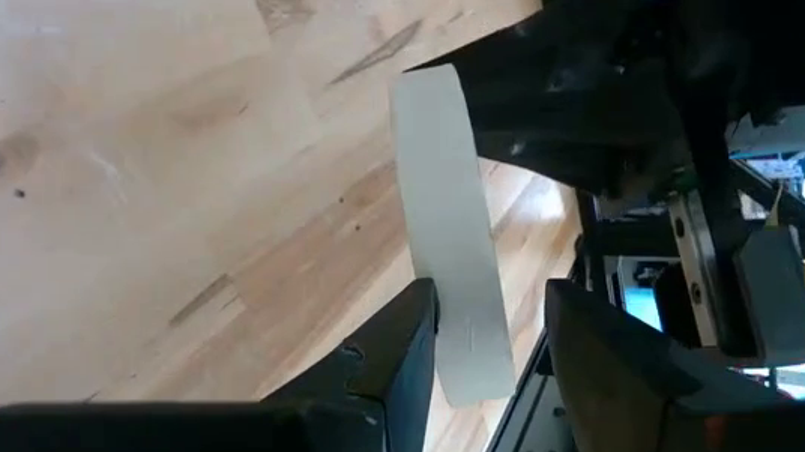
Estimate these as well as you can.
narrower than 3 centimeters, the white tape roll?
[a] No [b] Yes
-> b
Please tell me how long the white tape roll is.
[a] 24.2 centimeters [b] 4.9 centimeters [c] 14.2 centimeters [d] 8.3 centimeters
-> d
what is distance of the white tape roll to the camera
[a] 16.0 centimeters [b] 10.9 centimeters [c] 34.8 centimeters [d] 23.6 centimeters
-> b
